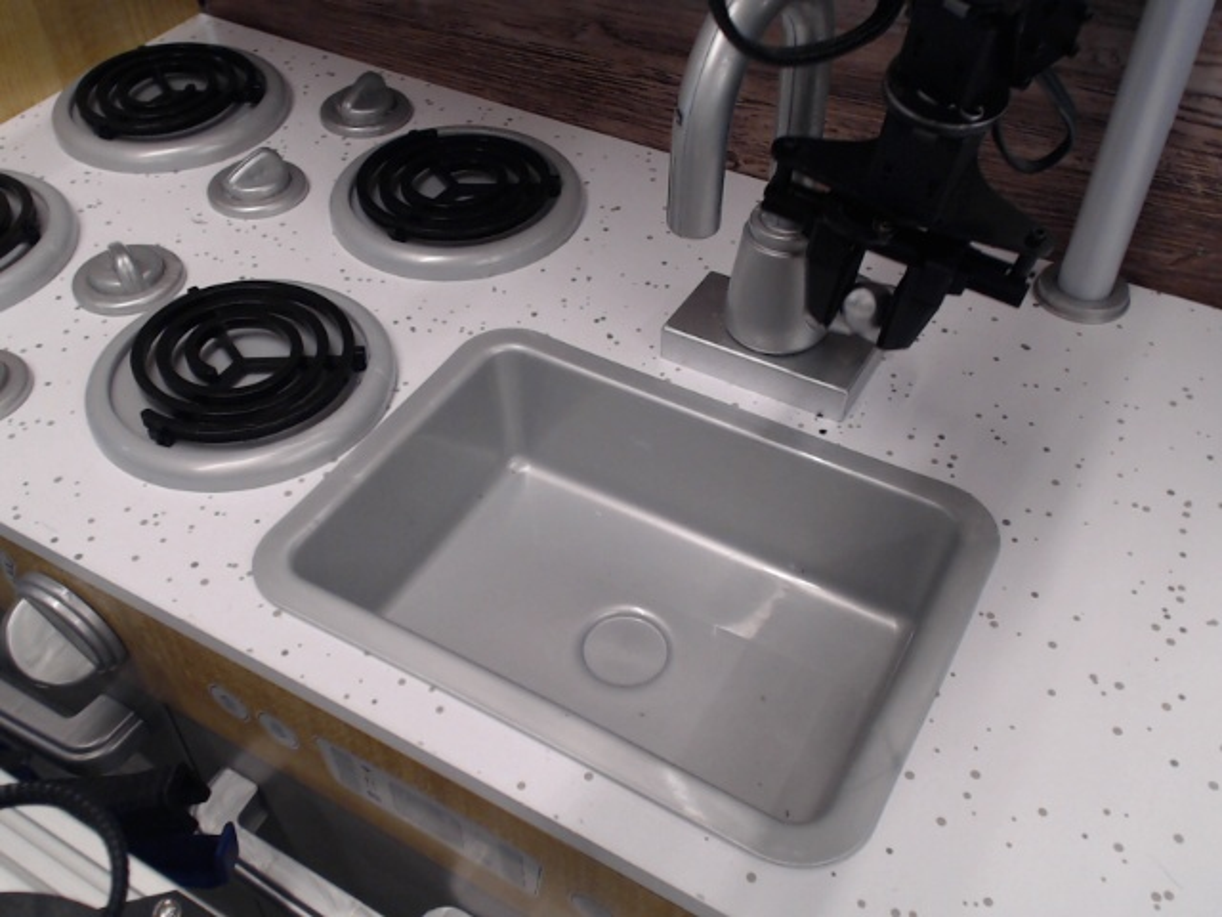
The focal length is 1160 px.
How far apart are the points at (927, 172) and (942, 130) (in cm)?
2.5
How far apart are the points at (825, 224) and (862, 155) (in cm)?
2.7
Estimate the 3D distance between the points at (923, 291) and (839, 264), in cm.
3.2
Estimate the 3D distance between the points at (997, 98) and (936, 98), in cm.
2.2
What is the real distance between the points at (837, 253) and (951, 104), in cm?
7.8
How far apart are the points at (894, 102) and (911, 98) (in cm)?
0.6
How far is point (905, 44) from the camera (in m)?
0.359
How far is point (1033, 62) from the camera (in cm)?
34.9
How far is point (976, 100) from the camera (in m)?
0.358
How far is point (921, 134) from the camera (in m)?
0.374
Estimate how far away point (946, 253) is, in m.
0.410
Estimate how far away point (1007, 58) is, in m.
0.349
